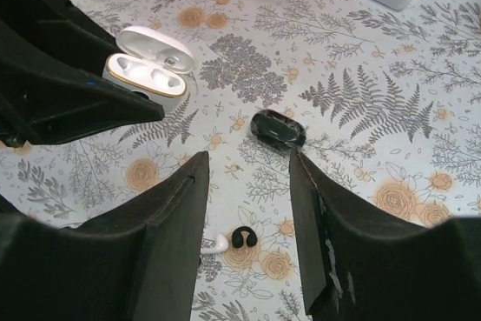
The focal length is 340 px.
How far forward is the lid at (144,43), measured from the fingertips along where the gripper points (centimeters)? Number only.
9.8
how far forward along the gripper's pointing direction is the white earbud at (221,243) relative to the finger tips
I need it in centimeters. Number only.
4.7
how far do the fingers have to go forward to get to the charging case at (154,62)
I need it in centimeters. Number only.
9.7
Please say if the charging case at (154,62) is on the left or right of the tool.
left
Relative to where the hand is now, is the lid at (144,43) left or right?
left
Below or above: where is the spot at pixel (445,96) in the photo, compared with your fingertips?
above
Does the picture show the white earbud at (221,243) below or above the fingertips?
below
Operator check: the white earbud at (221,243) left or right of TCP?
left
